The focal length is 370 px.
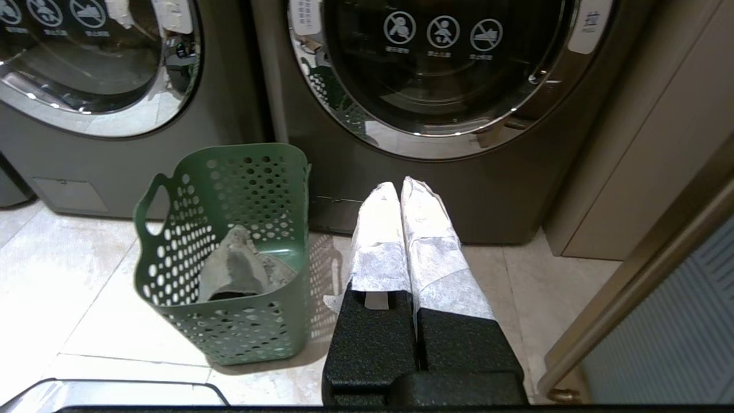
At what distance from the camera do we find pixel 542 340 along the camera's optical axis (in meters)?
0.833

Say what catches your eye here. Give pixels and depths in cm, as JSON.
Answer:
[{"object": "clothes", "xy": [235, 267], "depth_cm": 79.4}, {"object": "metal rail", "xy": [636, 280], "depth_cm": 44.5}]

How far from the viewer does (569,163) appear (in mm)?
826

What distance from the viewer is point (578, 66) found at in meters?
0.659

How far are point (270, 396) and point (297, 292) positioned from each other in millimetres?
278

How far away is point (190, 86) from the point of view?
764 millimetres

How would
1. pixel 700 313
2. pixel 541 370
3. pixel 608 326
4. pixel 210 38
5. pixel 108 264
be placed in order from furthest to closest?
1. pixel 108 264
2. pixel 541 370
3. pixel 210 38
4. pixel 608 326
5. pixel 700 313

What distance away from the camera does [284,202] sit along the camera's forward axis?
910 millimetres

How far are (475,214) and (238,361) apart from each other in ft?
2.061

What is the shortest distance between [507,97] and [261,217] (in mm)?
625

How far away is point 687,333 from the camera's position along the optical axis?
0.451 meters

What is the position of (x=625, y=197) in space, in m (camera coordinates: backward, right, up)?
(-0.831, 0.580, 0.016)

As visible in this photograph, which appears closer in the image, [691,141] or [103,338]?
[691,141]

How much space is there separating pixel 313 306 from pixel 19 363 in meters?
0.609

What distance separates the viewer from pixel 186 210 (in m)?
0.771

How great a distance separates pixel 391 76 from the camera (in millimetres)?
701

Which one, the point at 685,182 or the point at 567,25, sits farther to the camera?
the point at 685,182

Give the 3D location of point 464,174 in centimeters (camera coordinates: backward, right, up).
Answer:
(-83.7, 21.5, 6.8)
